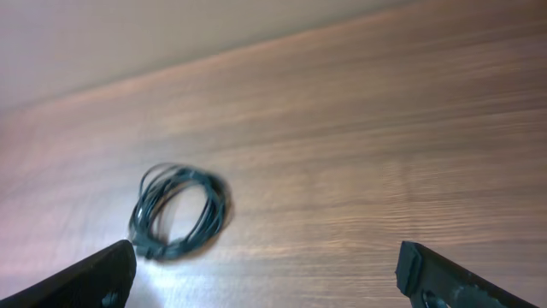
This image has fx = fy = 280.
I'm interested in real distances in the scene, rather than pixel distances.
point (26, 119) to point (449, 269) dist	827 millimetres
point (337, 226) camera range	301 millimetres
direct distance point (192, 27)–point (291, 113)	266 millimetres
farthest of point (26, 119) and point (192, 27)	point (26, 119)
